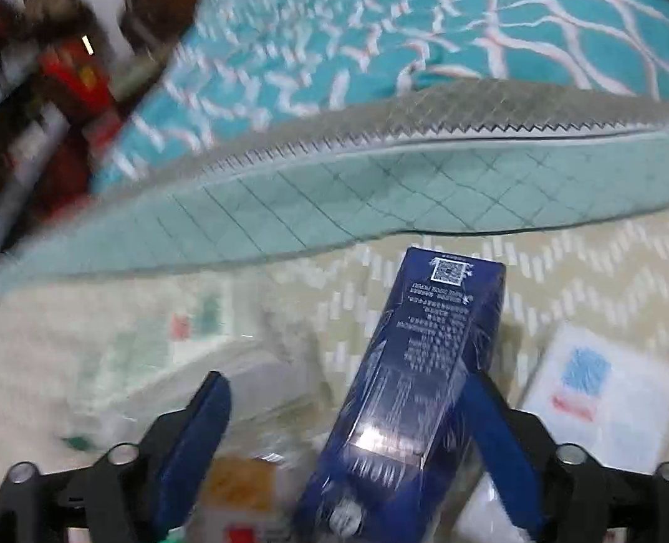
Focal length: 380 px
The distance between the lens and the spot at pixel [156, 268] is 30.5 cm.
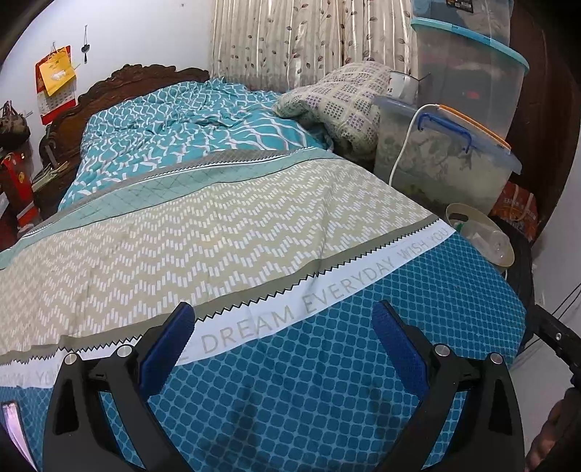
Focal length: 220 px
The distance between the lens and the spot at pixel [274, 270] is 25.9 cm.
